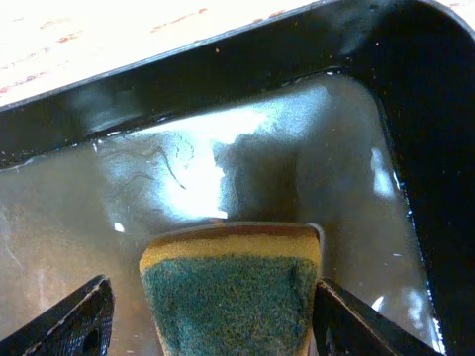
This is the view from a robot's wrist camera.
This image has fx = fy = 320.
What's the fingertip-to-target distance if the target is the sponge located at [230, 275]? -> 13mm
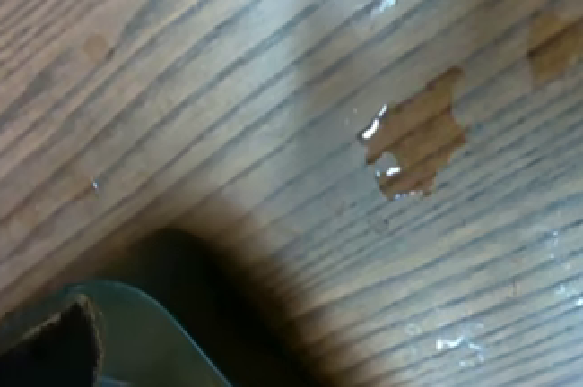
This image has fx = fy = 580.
What's the fingertip-to-target distance if the target is the wet brown spill located at [417, 129]? -> 98mm
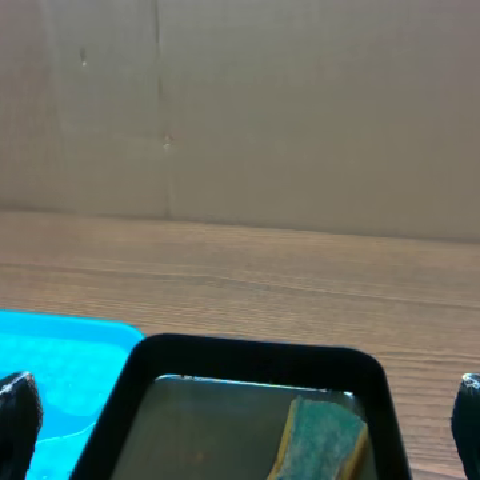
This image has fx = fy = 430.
What's the fingertip-to-target distance if the target is the sponge located at [326, 434]? -> 202mm
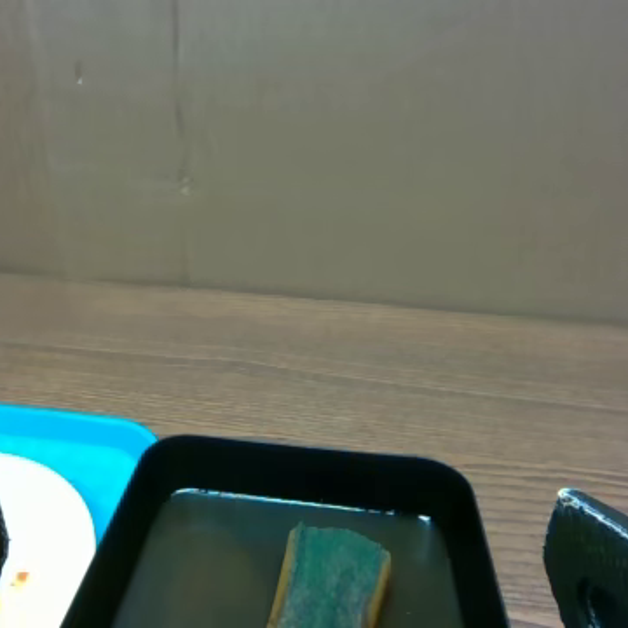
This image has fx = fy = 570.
What's the fingertip-to-target distance if the target is the narrow black tray located at [220, 494]? -> 267mm
